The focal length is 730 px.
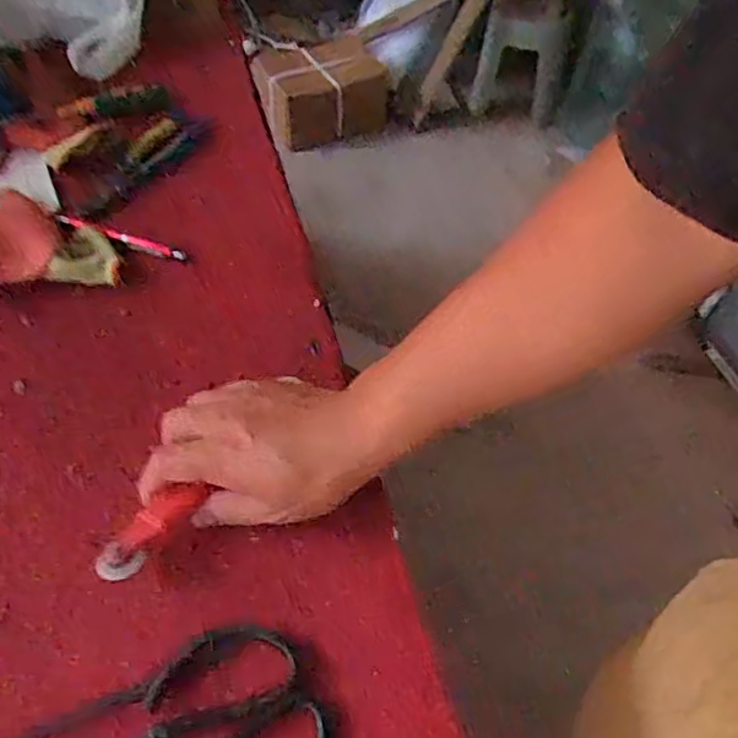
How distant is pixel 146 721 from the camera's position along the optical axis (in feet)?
1.434

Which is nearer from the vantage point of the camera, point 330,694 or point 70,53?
point 330,694

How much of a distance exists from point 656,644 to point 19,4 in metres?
1.026

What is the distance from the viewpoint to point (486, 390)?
451mm

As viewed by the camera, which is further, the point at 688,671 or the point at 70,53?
the point at 70,53

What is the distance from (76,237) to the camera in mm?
695

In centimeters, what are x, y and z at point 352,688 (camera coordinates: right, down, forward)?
(-1.0, 20.2, 45.8)

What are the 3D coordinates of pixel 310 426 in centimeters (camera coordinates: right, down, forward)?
(-3.8, 3.7, 47.3)

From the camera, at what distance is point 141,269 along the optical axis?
69.0cm

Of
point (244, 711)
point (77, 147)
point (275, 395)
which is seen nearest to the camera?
point (244, 711)

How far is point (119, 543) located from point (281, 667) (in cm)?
13.3

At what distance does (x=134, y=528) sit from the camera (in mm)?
490

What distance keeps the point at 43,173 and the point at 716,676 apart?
2.535 feet

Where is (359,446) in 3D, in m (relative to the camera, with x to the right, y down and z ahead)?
(-0.006, 0.050, 0.464)

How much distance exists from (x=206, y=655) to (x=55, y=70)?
0.710 m

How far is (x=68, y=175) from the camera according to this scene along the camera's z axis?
30.68 inches

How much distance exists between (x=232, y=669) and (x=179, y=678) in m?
0.033

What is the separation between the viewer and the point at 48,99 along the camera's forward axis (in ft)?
2.654

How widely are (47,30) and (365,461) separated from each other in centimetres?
85.2

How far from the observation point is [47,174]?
77.6 cm

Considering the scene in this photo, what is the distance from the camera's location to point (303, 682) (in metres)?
0.459

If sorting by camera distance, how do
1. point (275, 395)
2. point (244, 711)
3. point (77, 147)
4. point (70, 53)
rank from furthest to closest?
point (70, 53)
point (77, 147)
point (275, 395)
point (244, 711)
